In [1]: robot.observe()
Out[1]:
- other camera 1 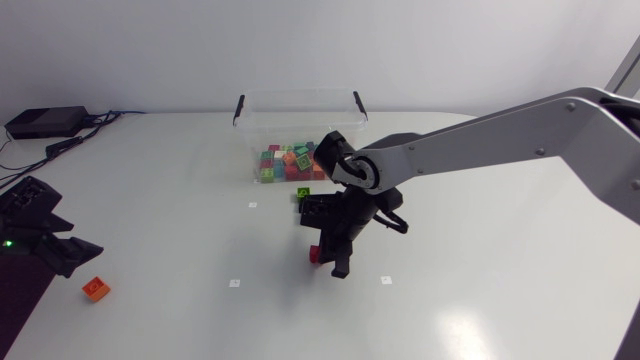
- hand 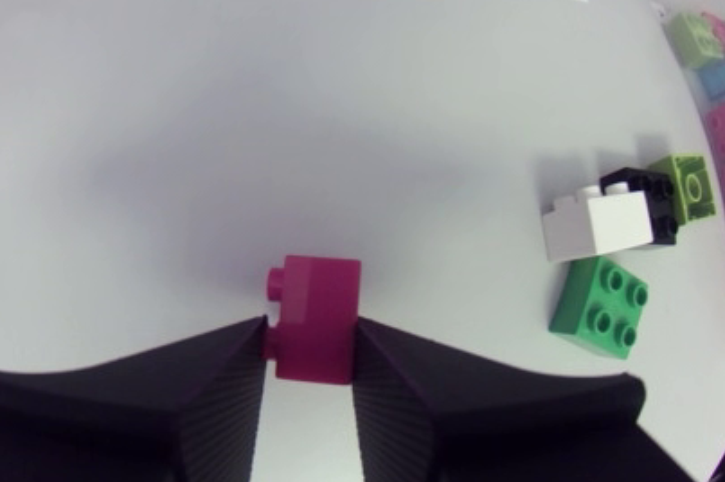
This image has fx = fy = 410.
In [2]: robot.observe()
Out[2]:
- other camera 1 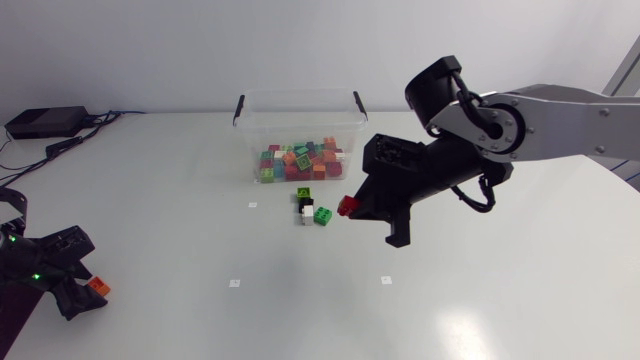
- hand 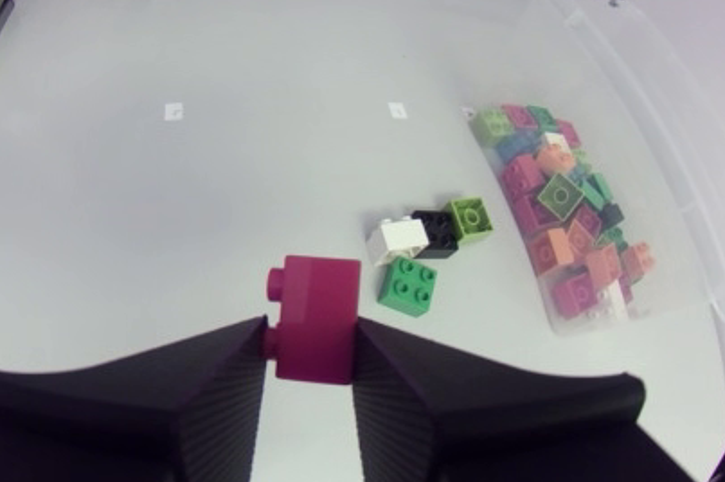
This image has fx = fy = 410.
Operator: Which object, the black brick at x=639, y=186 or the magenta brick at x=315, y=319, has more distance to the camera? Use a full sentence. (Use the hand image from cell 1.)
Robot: Measured from the camera, the farther of the black brick at x=639, y=186 and the magenta brick at x=315, y=319 is the black brick.
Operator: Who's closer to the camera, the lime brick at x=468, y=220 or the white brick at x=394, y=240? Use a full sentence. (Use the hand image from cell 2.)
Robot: Comparing the lime brick at x=468, y=220 with the white brick at x=394, y=240, the nearer to the camera is the white brick.
